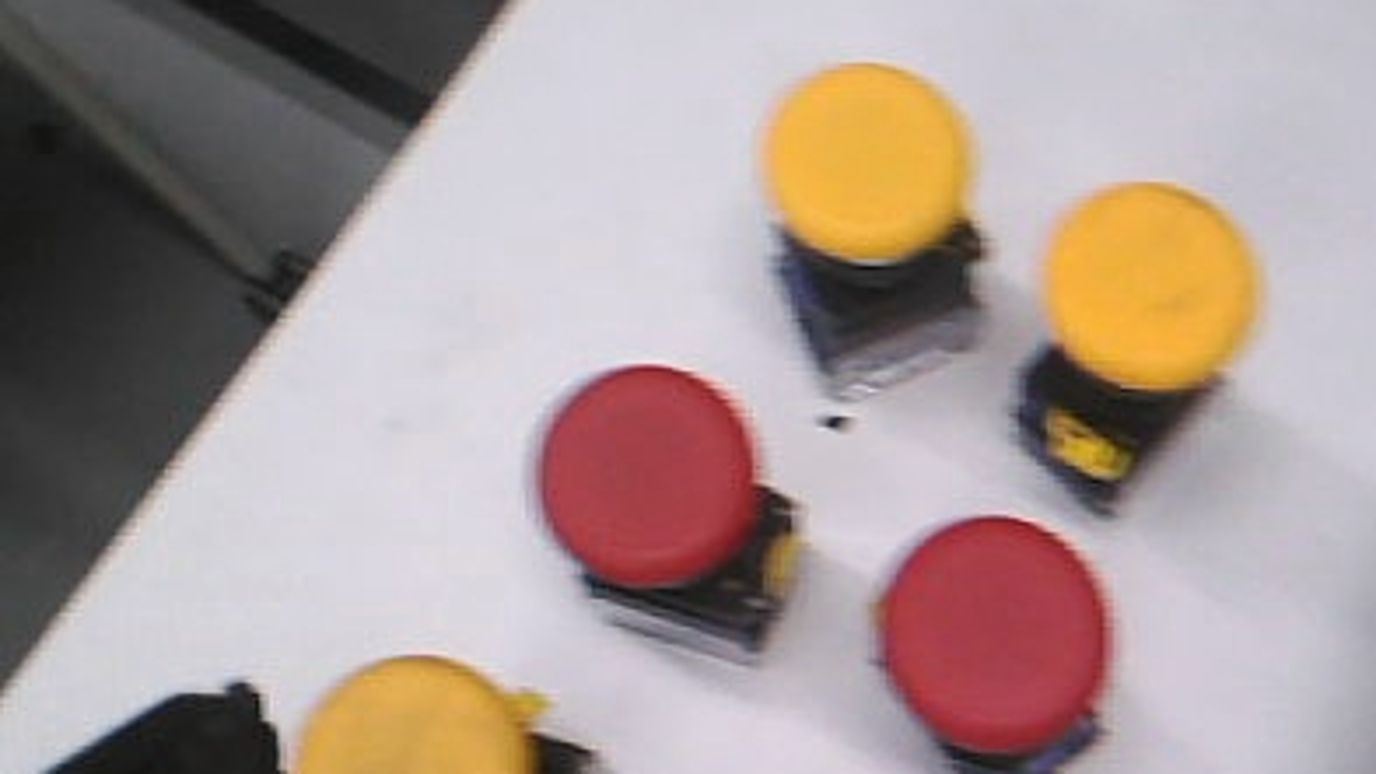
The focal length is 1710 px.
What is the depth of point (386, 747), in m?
0.27
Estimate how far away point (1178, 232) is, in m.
0.30
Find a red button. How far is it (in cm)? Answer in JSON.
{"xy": [992, 611], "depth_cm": 27.4}
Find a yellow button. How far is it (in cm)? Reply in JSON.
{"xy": [870, 159], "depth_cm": 30.2}
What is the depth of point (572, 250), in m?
0.38
